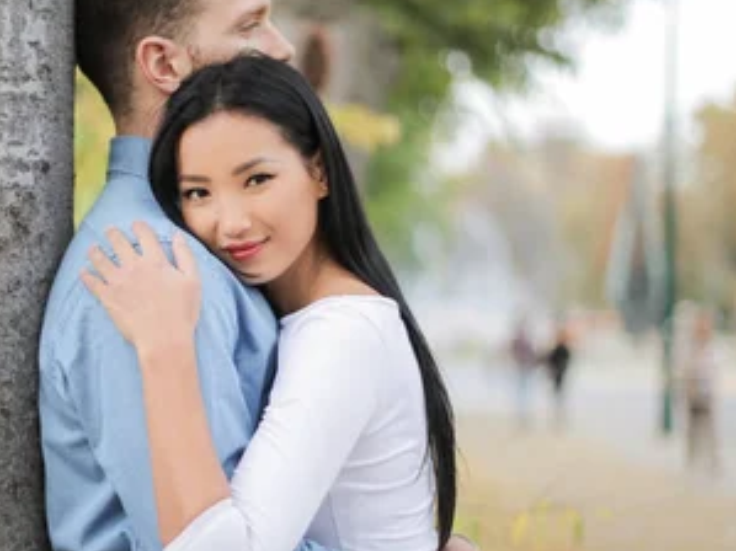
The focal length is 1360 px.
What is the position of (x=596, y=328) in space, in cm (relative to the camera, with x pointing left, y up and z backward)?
(-1162, -272, -7125)

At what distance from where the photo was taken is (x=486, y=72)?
15890mm

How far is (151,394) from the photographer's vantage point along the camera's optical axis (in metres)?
1.80

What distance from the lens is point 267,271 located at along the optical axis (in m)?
2.07

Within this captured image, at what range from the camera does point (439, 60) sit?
16041 millimetres

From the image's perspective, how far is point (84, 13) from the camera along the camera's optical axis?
2.28 m

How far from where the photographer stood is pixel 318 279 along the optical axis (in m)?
2.15

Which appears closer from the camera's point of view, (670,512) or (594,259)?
(670,512)

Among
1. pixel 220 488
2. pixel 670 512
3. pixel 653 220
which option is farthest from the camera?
pixel 653 220

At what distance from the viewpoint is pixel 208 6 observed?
2.26 meters

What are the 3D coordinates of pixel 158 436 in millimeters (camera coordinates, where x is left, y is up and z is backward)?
(276, -214, -1783)

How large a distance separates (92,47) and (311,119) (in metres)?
0.45

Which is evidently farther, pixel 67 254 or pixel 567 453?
pixel 567 453

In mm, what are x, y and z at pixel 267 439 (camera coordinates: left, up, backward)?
(134, -218, -1809)

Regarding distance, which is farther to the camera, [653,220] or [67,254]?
[653,220]

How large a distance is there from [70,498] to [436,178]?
2673cm

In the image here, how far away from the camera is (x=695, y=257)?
53.8 m

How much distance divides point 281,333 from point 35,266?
0.41 m

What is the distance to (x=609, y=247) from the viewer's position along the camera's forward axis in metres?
80.0

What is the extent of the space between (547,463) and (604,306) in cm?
6366

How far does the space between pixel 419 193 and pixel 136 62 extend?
24.4 metres

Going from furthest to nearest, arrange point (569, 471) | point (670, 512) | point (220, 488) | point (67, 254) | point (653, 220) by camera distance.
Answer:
point (653, 220), point (569, 471), point (670, 512), point (67, 254), point (220, 488)

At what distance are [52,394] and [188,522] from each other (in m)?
0.39
